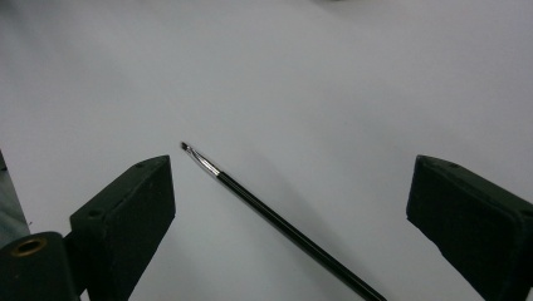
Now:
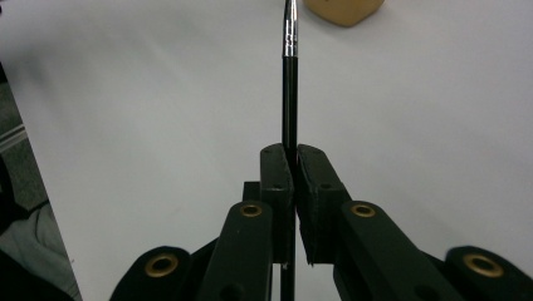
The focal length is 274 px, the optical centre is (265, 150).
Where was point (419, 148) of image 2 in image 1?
[400, 121]
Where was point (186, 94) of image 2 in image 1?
[164, 55]
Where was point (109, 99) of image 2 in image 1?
[77, 55]
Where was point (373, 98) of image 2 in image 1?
[359, 70]
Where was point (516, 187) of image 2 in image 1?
[487, 160]
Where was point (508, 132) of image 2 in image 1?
[484, 109]
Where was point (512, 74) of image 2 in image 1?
[490, 56]
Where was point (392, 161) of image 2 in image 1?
[375, 131]
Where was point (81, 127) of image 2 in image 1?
[43, 82]
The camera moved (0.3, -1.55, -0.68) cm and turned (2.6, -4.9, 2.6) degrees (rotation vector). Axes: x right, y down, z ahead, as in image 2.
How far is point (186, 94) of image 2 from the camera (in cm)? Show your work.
Match in image 1: (164, 55)
Lens distortion: small
Corrected for the turn = (164, 55) rotated by (-2.6, 4.9, -2.6) degrees = (187, 75)
Shift in y = 75 − 94 = -19 px
Pixels from centre = 75 − 150 = -75 px
Depth = (focal length × move down − pixels from centre × move ahead) / shift = (274 × (-1.55) − (-75) × (-0.68)) / (-19) = (-424.7 − 51) / (-19) = -475.7 / (-19) = 25.0 cm
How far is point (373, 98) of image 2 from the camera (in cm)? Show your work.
Match in image 1: (359, 70)
Lens distortion: small
Corrected for the turn = (359, 70) rotated by (-2.6, 4.9, -2.6) degrees = (381, 76)
Shift in y = 76 − 98 = -22 px
Pixels from centre = 76 − 150 = -74 px
Depth = (focal length × move down − pixels from centre × move ahead) / shift = (274 × (-1.55) − (-74) × (-0.68)) / (-22) = (-424.7 − 50.32) / (-22) = -475.02 / (-22) = 21.6 cm
